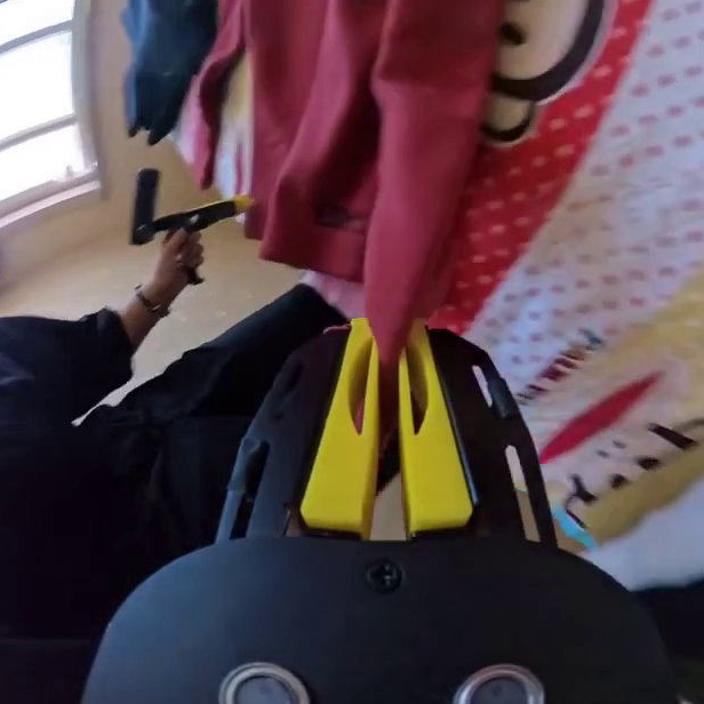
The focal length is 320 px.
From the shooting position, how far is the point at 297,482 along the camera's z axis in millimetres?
69

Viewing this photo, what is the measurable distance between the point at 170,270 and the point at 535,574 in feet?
1.936

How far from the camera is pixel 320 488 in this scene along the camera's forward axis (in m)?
0.068

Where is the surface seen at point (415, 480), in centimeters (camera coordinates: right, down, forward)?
(1.4, 2.9, 6.8)

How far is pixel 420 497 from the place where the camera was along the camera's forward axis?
0.213 feet

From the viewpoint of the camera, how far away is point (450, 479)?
0.221ft

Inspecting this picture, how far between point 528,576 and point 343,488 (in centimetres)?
4.2

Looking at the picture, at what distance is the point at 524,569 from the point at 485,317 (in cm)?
21.4

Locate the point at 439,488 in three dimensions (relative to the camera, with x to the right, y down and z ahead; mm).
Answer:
(19, 30, 66)

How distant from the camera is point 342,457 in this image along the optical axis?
0.074m

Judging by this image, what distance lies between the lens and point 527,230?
0.579 ft

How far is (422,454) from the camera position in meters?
0.073

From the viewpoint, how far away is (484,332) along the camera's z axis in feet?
0.790

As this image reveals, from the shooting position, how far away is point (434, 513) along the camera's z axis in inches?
2.43

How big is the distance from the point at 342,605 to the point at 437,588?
0.051ft

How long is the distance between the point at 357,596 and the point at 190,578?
0.098ft

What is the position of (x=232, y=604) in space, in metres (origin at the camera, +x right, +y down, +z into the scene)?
(-0.021, 0.043, 0.044)
